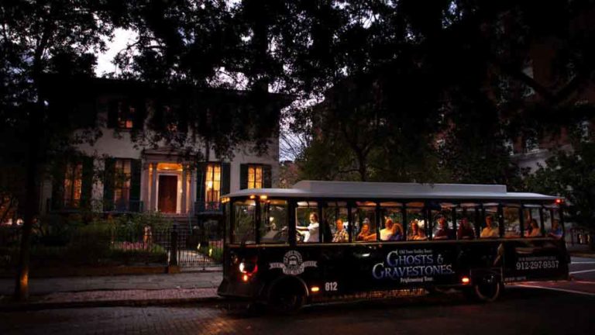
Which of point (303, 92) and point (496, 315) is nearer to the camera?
point (496, 315)

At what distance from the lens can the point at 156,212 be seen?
24.1 metres

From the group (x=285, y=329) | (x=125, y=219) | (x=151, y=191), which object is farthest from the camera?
(x=151, y=191)

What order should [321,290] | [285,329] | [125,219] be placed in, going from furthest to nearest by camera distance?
[125,219] → [321,290] → [285,329]

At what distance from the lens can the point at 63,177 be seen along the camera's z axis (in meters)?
13.2

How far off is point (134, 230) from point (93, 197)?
8.87 metres

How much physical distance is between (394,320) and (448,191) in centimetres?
399

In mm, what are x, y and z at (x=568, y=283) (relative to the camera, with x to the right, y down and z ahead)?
(8515, 3642, 14836)

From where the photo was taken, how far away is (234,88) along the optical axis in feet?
38.4

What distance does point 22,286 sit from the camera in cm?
1152

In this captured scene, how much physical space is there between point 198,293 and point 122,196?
56.7 ft

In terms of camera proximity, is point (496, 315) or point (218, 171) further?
point (218, 171)

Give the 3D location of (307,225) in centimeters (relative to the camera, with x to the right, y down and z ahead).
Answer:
(24, 132, 1077)

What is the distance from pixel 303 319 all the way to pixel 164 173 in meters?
22.2

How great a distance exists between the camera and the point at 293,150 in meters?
29.5

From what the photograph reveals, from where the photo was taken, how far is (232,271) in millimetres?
10164

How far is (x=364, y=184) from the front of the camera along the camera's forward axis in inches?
444

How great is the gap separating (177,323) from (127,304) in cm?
286

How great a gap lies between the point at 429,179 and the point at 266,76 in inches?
279

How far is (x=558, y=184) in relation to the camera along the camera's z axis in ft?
81.1

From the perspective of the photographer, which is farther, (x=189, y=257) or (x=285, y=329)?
(x=189, y=257)

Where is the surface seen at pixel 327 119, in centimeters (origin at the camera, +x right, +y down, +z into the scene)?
(81, -132, 1284)

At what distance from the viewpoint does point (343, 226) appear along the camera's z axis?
1104cm
